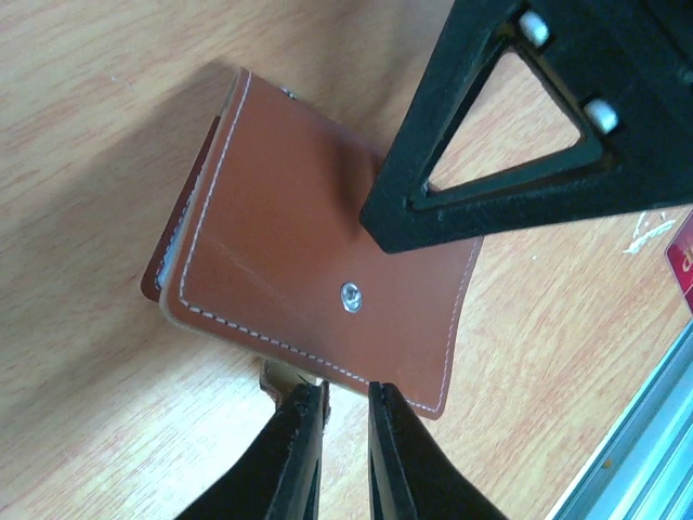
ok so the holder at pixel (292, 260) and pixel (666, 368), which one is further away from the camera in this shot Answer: pixel (666, 368)
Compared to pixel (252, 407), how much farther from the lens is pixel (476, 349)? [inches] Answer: 1.6 in
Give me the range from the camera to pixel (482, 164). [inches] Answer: 6.9 in
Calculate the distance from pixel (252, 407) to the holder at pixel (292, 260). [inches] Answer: 2.3 in
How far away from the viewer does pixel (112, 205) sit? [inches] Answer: 4.6 in
